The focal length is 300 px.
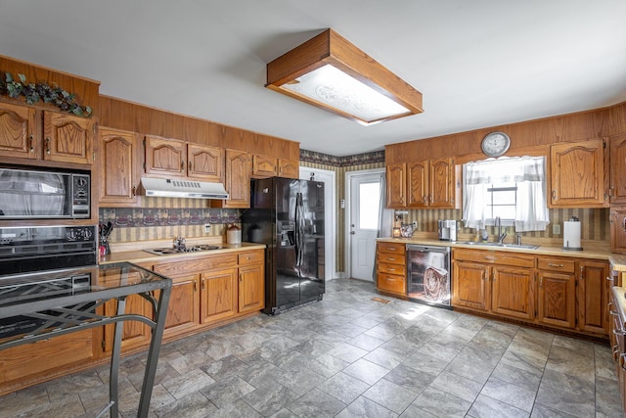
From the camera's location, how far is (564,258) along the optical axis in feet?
10.3

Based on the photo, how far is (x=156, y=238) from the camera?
347 cm

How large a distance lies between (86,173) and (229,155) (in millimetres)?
1601

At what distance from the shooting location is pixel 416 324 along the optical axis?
3471 millimetres

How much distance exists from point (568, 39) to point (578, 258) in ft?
7.39

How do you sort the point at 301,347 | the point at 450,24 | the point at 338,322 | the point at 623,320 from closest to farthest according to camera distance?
1. the point at 623,320
2. the point at 450,24
3. the point at 301,347
4. the point at 338,322

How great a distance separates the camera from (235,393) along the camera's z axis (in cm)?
220

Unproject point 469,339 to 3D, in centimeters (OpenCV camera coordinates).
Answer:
(162, 135, 309)

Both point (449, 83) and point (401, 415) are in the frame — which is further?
point (449, 83)

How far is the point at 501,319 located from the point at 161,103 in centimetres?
456

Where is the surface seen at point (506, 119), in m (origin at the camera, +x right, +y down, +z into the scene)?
(2.33, -1.08, 3.59)

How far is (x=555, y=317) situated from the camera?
10.5 feet

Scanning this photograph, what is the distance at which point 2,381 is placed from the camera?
2.12m

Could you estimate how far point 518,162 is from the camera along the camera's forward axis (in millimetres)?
3848

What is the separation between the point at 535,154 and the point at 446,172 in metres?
1.04

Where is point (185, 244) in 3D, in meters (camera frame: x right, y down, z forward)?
(-1.54, 0.43, 3.58)

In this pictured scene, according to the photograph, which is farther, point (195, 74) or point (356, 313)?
point (356, 313)

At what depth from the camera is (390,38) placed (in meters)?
1.93

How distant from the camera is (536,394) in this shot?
7.10ft

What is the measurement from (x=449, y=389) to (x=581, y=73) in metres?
2.70

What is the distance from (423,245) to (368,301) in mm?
1131

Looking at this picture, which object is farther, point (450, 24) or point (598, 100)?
point (598, 100)

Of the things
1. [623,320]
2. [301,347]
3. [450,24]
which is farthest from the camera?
[301,347]
